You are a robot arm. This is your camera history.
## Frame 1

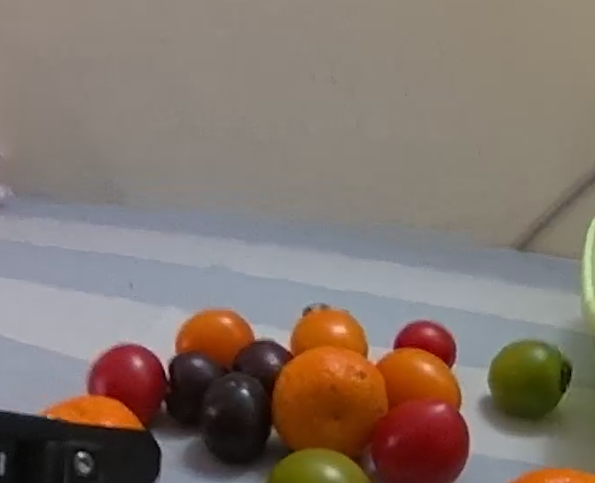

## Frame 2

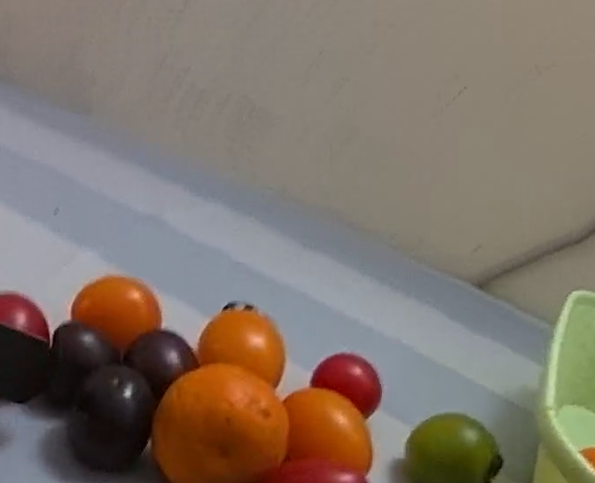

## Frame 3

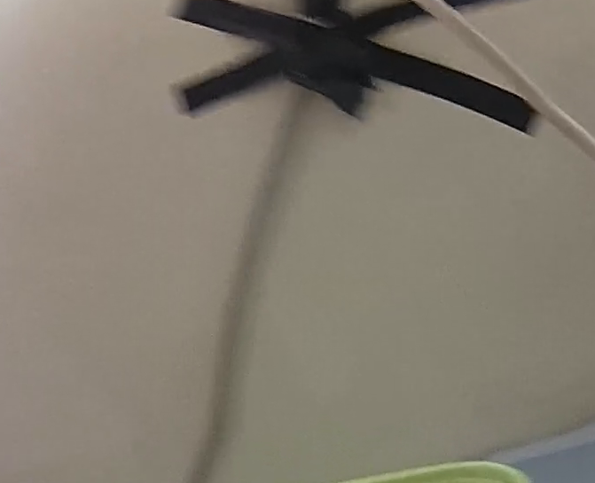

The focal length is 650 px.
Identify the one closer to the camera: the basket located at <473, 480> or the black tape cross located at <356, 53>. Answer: basket
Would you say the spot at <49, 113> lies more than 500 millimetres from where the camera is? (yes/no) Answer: No
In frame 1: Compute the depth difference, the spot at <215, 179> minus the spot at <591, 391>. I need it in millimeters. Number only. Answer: 277
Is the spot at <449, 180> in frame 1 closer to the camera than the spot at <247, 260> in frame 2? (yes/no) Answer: No
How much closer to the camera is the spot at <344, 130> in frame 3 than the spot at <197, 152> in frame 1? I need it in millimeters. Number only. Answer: 154
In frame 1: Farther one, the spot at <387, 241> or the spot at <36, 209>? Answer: spot at <36, 209>
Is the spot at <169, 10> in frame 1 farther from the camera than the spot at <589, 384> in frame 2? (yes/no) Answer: Yes
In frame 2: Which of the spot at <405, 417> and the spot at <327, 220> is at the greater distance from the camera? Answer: spot at <327, 220>
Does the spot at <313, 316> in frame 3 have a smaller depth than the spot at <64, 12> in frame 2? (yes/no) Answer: Yes
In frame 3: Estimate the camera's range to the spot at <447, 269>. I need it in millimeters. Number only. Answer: 376
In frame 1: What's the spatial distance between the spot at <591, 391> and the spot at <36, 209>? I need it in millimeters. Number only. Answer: 460
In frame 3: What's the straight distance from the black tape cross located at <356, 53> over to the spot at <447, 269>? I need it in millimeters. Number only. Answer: 134
